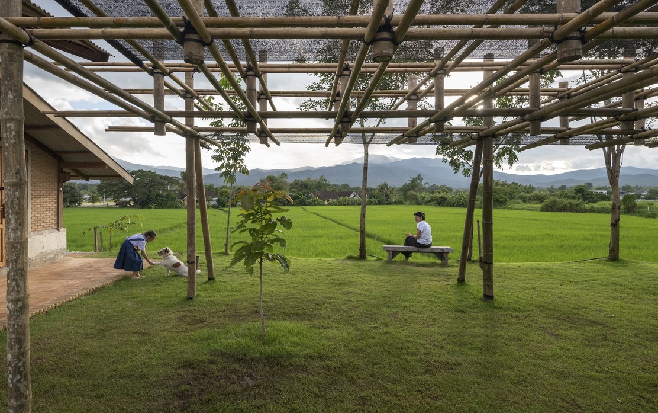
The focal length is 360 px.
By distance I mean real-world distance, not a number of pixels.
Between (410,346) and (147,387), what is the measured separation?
3174 mm

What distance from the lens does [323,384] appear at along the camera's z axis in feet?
13.3

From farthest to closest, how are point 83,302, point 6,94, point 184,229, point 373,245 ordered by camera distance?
point 184,229
point 373,245
point 83,302
point 6,94

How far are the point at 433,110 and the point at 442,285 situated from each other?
4.09m

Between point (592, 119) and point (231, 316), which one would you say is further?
point (592, 119)

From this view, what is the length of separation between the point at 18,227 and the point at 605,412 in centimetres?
547

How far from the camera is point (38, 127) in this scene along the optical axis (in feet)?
27.0

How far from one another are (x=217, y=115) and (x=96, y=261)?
24.7 feet

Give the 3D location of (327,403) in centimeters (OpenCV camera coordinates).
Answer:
(-4, 191, 375)

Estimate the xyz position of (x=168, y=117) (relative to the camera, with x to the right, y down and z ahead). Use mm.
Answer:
(-2433, -1355, 5218)

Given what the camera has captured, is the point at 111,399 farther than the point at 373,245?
No

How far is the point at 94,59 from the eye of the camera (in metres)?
5.29

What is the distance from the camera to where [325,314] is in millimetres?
6150

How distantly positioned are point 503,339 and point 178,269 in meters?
6.84

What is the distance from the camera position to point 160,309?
6.16m

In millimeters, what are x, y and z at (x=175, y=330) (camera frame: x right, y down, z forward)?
(-2243, 1763, 5259)

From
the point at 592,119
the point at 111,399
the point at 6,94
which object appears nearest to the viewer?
the point at 6,94

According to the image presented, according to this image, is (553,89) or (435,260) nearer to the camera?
(553,89)

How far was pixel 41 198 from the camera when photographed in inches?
375

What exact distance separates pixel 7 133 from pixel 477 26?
399 cm

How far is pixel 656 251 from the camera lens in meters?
14.1

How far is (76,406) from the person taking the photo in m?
3.44

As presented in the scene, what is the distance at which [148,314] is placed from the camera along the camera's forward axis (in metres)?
5.89
